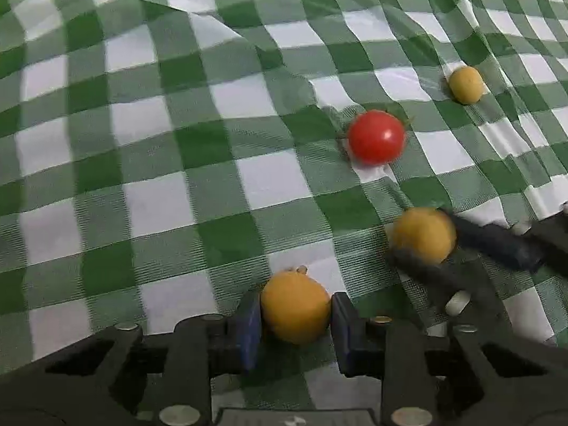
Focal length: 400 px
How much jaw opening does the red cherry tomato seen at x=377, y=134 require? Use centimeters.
3.2 centimeters

